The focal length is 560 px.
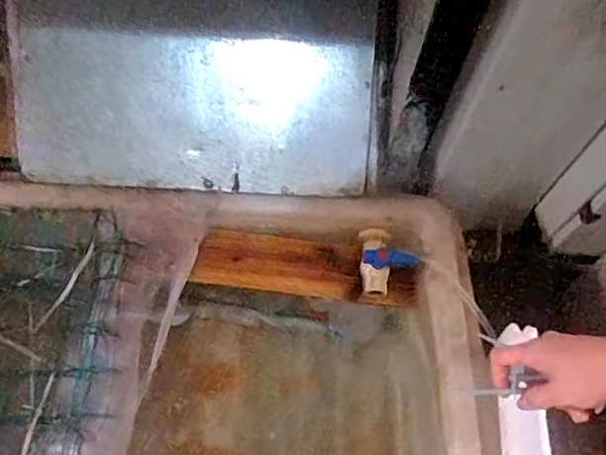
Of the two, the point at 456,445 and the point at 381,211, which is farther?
the point at 381,211

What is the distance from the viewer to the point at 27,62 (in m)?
0.793

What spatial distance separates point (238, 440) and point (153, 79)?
1.834 ft

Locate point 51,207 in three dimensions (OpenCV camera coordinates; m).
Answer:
(-0.364, -0.029, 0.808)

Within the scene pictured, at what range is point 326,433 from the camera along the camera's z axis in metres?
0.875

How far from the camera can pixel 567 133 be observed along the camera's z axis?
0.808 metres

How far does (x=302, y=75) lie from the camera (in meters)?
0.814

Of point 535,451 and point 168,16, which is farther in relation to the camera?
point 168,16

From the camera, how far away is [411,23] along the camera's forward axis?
744 mm

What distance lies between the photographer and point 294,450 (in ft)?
2.842

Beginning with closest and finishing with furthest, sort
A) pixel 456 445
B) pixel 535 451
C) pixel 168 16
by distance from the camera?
pixel 535 451
pixel 456 445
pixel 168 16

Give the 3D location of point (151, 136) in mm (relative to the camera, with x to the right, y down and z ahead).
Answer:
(-221, -134, 814)

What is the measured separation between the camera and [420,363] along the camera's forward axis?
864mm

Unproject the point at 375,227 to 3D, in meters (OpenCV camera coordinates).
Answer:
(0.109, 0.001, 0.838)

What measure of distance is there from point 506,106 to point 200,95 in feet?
1.454

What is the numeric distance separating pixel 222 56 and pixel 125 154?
0.657 feet

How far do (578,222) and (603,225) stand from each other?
0.124 feet

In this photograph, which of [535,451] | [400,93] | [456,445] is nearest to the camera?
[535,451]

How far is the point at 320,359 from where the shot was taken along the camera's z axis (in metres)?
0.894

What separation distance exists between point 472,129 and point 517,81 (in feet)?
0.392

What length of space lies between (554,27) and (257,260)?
492mm

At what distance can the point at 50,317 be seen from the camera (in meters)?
0.766
